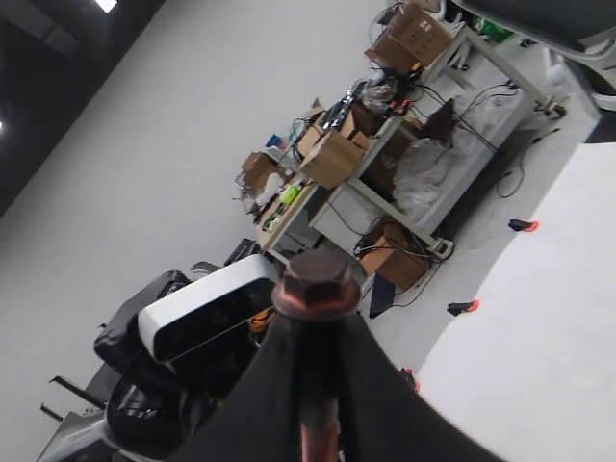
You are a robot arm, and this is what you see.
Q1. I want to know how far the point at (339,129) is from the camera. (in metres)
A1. 2.584

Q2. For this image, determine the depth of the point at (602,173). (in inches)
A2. 27.1

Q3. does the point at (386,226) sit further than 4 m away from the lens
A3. no

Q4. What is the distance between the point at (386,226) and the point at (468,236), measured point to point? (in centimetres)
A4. 45.4

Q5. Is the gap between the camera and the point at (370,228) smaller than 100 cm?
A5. no

